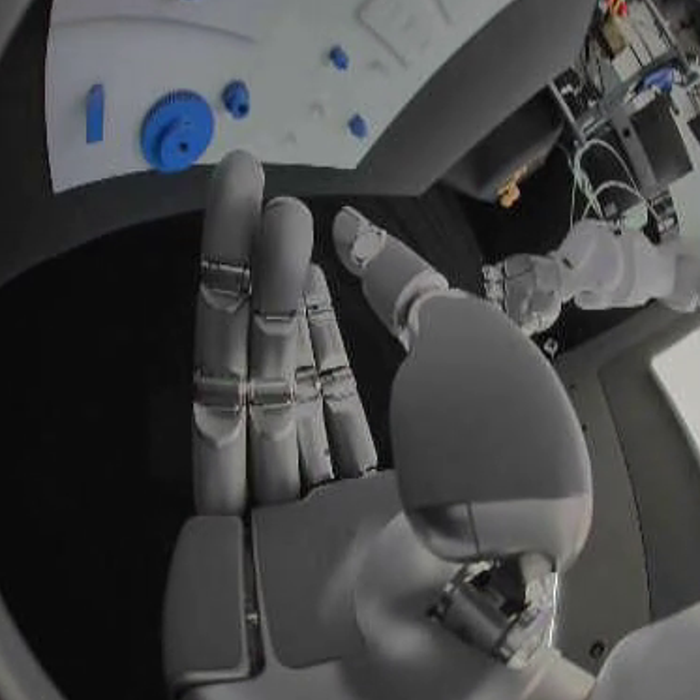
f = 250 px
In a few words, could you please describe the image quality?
Slightly soft, with wide-angle distortion.
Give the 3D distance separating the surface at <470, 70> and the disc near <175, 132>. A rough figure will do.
0.40 meters
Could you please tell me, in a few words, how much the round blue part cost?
Can't tell from the photo.
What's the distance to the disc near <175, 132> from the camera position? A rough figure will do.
0.13 meters
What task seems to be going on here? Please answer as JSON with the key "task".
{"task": "a robot hand reaching toward loose parts on a light surface, possibly to pick or assemble them"}
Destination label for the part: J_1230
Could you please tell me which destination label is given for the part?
The destination label given is J_1230.
